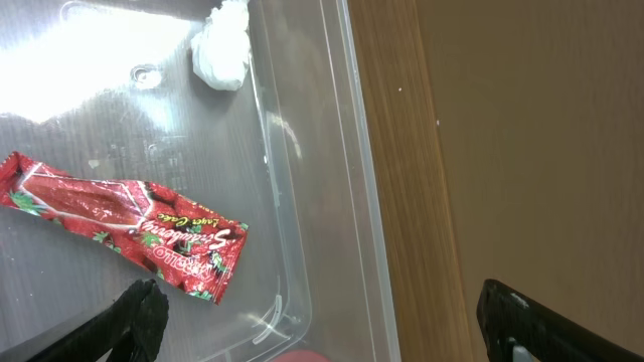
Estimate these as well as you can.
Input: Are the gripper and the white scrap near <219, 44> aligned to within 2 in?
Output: No
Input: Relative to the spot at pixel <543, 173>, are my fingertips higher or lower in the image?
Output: Lower
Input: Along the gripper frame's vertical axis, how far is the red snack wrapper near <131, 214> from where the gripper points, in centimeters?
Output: Down 3.0 cm
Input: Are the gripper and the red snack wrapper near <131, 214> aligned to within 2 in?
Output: No
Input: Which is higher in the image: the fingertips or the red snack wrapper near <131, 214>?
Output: The red snack wrapper near <131, 214>
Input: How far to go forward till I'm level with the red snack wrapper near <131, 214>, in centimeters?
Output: Around 9.3 cm
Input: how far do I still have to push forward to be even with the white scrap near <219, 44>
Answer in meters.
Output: Around 0.174 m
